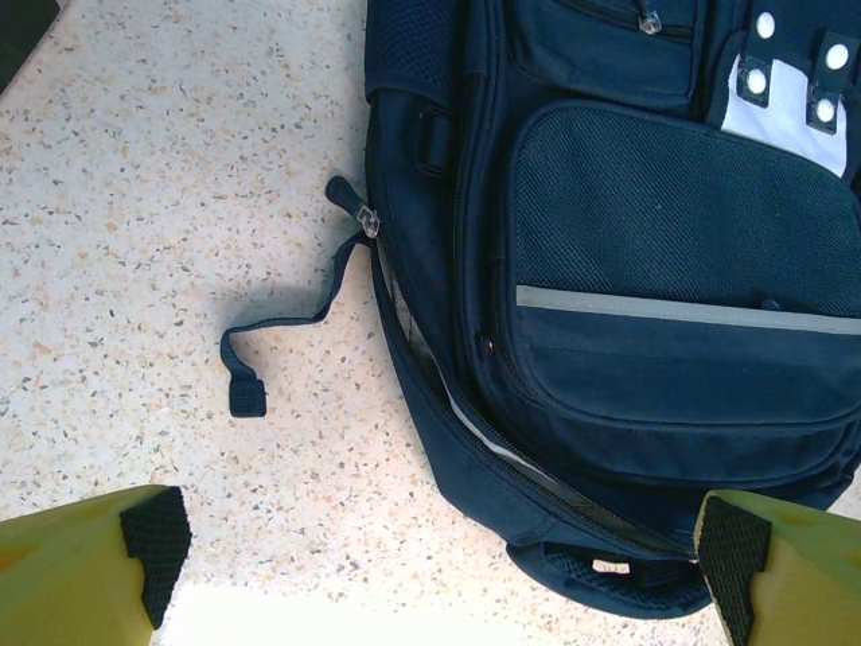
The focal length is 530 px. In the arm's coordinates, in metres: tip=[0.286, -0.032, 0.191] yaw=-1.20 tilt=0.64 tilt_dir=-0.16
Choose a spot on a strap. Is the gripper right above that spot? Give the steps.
Strap: pixel (246, 389)
Spot straight below the gripper: (311, 414)
Error right in the picture ≈ -0.030 m
Error up in the picture ≈ 0.013 m
Picture right, in the arm's axes = (cos(yaw), sin(yaw)) = (cos(-1.20), sin(-1.20)) = (0.362, -0.932)
Picture up, in the arm's axes = (-sin(yaw), cos(yaw)) = (0.932, 0.362)
Move = error right * picture right + error up * picture up = -0.030 * (0.362, -0.932) + 0.013 * (0.932, 0.362) = (0.001, 0.033) m
Goal = tip + move = (0.286, -0.032) + (0.001, 0.033) = (0.287, 0.001) m
Length of the move = sqrt(0.001^2 + 0.033^2) = 0.033 m
Lined up (within 0.02 m)? 0.033 >= 0.02, so no
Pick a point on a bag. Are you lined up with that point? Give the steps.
Bag: pixel (608, 218)
Spot straight below the gripper: (311, 414)
Error right in the picture ≈ 0.137 m
Error up in the picture ≈ 0.098 m
Picture right, in the arm's axes = (cos(yaw), sin(yaw)) = (cos(-1.20), sin(-1.20)) = (0.362, -0.932)
Picture up, in the arm's axes = (-sin(yaw), cos(yaw)) = (0.932, 0.362)
Move = error right * picture right + error up * picture up = 0.137 * (0.362, -0.932) + 0.098 * (0.932, 0.362) = (0.141, -0.092) m
Goal = tip + move = (0.286, -0.032) + (0.141, -0.092) = (0.427, -0.124) m
Length of the move = sqrt(0.141^2 + (-0.092)^2) = 0.168 m
Lined up (within 0.02 m)? 0.168 >= 0.02, so no
